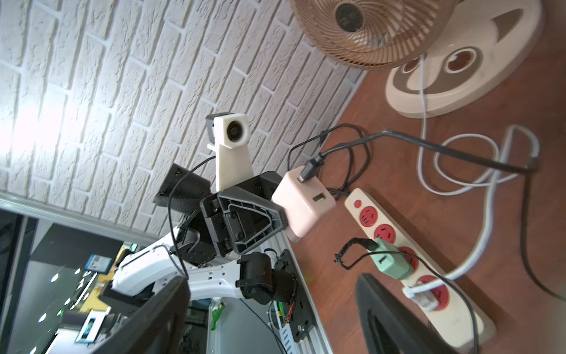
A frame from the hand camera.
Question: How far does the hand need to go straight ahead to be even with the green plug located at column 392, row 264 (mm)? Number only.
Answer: 118

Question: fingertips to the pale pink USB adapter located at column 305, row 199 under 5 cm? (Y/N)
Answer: N

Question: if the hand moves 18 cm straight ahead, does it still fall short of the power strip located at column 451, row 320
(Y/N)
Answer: N

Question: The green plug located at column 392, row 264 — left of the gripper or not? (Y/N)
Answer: N

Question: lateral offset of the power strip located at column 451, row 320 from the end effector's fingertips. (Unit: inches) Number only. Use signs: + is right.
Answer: 7.9

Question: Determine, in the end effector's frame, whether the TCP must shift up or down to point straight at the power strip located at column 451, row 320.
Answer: down

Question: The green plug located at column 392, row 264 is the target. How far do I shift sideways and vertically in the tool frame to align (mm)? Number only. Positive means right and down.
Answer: 151, 123

